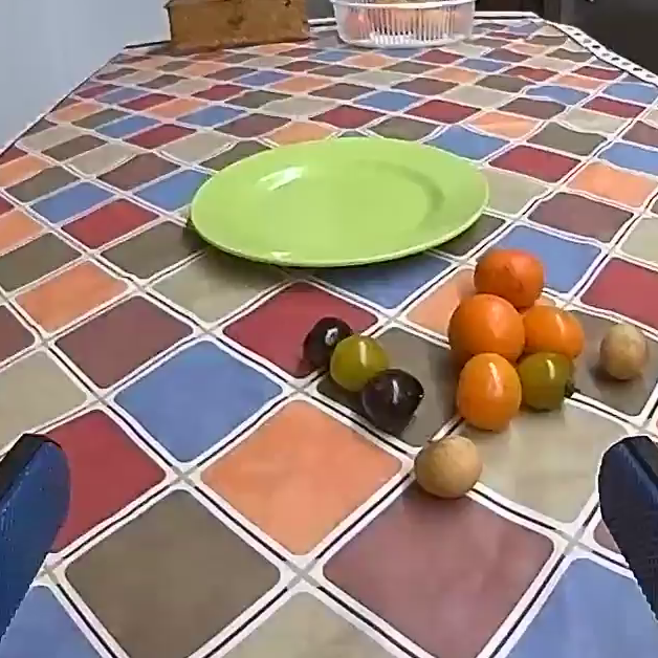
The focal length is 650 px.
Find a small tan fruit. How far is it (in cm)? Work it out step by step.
Position in the image: (448, 464)
Opposite edges: (425, 491), (473, 442)
Apparent size = sqrt((473 - 425)^2 + (491 - 442)^2) = 69 px
Real size ≈ 2.7 cm
Depth = focal length * real size / apparent size = 650 * 2.7 / 69 = 25.4 cm
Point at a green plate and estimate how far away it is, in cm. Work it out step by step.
Position in the image: (344, 200)
Opposite edges: (190, 216), (486, 187)
Apparent size = sqrt((486 - 190)^2 + (216 - 187)^2) = 297 px
Real size ≈ 21.9 cm
Depth = focal length * real size / apparent size = 650 * 21.9 / 297 = 47.9 cm
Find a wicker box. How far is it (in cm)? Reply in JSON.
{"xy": [250, 16], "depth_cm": 109.8}
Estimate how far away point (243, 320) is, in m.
0.377
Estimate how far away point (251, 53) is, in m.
1.058
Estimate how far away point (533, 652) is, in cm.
18.6
